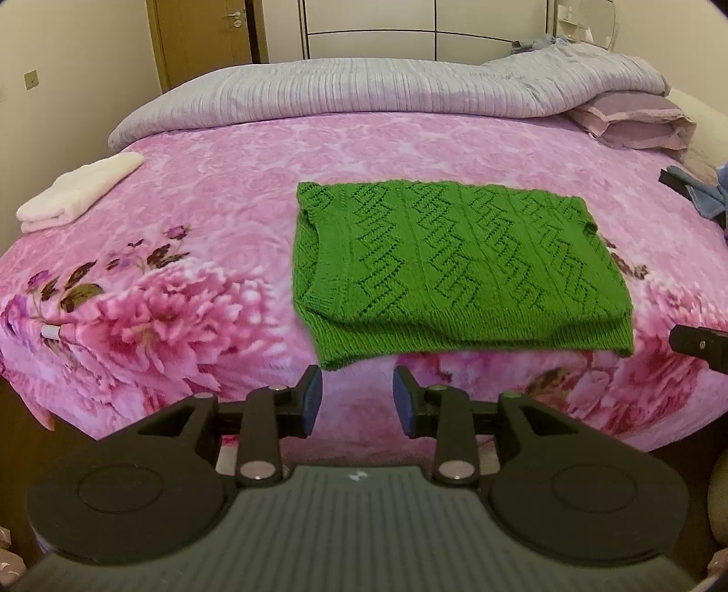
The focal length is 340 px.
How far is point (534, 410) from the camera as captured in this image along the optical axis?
0.264 feet

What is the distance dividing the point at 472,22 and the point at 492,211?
210.5cm

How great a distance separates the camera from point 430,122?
0.79m

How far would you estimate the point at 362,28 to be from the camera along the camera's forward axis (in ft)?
5.54

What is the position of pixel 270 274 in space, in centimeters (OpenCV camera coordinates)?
(-9.9, -1.8, 36.6)

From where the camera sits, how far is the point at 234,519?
4.5 cm

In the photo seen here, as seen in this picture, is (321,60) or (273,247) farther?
(321,60)

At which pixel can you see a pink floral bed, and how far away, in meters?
(255, 191), 0.534 meters

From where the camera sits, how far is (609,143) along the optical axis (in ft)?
2.47

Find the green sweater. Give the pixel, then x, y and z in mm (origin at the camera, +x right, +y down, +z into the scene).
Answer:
(455, 264), at (95, -26, 329)

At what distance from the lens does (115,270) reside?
37.4 cm

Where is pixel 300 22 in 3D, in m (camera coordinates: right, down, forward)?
(-0.383, -1.723, 1.645)

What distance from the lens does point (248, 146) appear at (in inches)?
28.53

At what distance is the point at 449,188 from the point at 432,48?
2005 millimetres

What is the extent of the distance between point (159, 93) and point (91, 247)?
2.14m

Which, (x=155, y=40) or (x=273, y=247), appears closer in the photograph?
(x=273, y=247)

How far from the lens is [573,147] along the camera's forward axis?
0.71 m

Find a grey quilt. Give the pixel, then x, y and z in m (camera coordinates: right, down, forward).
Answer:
[364,91], at (0.013, -0.551, 0.826)

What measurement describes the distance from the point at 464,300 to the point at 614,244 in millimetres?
306

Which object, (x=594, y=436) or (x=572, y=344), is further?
(x=572, y=344)

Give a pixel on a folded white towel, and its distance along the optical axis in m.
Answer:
[78, 191], 0.507 m
